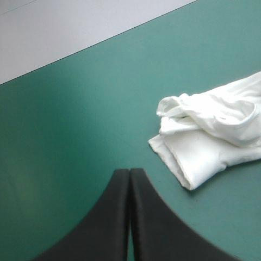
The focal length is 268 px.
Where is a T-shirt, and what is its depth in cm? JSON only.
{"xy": [228, 128], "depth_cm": 46.0}
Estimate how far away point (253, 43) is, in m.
0.603
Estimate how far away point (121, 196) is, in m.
0.091
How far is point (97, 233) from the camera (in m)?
0.070
